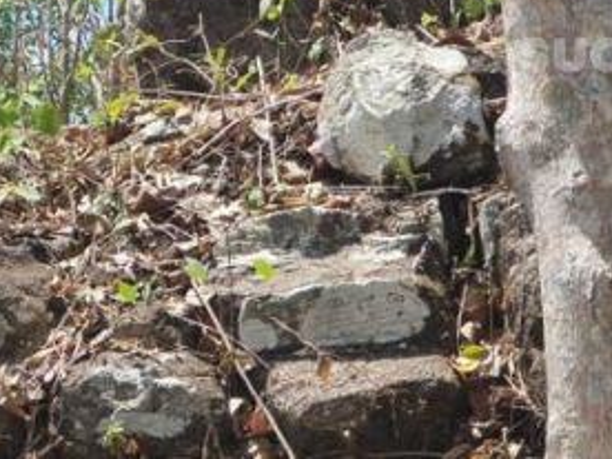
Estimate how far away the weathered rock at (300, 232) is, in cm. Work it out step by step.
Edges: (225, 233), (362, 233)
Actual size: about 31.5 cm
Size in the image = 362 - 225 = 137 px
Focal length: about 1970 px
Distance from the camera = focal length * actual size / size in the image = 1970 * 31.5 / 137 = 453.0 cm
